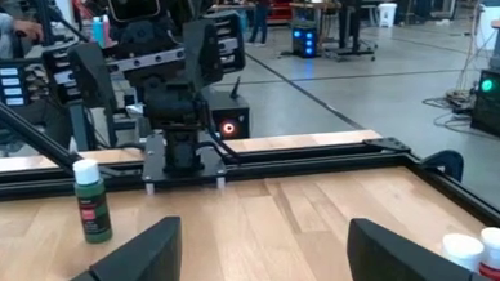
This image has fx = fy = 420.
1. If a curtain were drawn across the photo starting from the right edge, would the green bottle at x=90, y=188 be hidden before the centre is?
no
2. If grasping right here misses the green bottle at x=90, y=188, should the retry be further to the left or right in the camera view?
left
